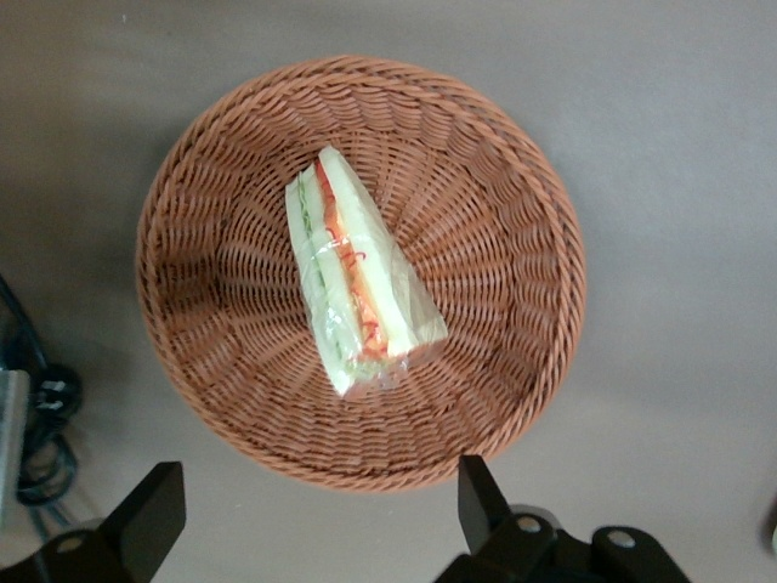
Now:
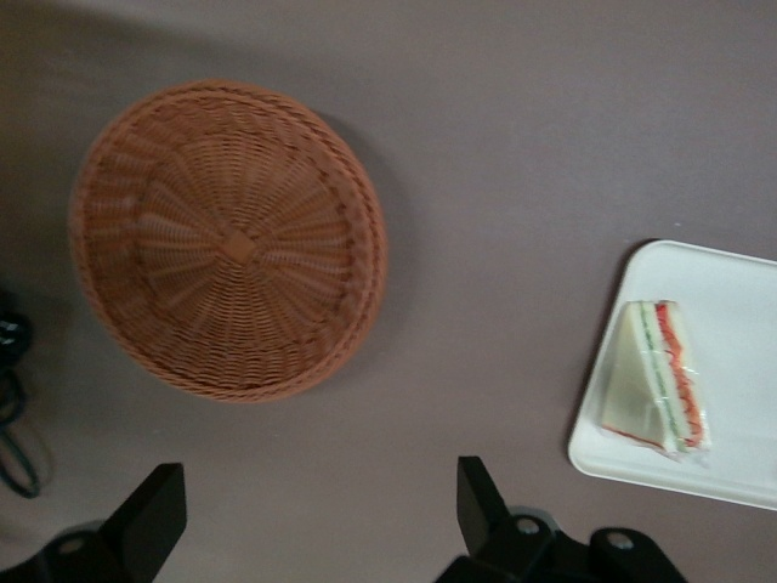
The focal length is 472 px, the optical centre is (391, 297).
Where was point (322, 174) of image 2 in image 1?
[480, 188]
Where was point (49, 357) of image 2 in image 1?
[104, 418]
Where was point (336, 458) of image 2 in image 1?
[464, 540]
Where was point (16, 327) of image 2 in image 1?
[64, 386]
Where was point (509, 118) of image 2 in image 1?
[752, 105]
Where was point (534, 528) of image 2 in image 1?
on the gripper
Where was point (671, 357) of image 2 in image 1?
out of view
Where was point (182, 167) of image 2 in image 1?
[284, 179]
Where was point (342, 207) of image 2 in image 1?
[505, 233]
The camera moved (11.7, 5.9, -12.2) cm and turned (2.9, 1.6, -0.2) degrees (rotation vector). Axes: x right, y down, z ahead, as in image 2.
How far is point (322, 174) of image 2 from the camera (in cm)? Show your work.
Same point in image 1: (480, 188)
Lens distortion: small
With the camera's turn undone = (480, 188) rotated by (-2.9, -1.6, 0.2) degrees = (466, 214)
Parallax in x = 466 - 322 = 144 px
Pixels from centre = 466 - 391 = 75 px
Depth = (focal length × move right - pixels from centre × move ahead) / parallax = (472 × 11.7 - 75 × (-12.2)) / 144 = (5522.4 - (-915)) / 144 = 6437.4 / 144 = 44.7 cm
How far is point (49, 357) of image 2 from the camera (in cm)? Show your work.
Same point in image 1: (104, 418)
Lens distortion: small
With the camera's turn undone = (104, 418) rotated by (-2.9, -1.6, 0.2) degrees = (81, 445)
Parallax in y = 445 - 357 = 88 px
Pixels from centre = 445 - 297 = 148 px
Depth = (focal length × move down - pixels from centre × move ahead) / parallax = (472 × 5.9 - 148 × (-12.2)) / 88 = (2784.8 - (-1805.6)) / 88 = 4590.4 / 88 = 52.2 cm
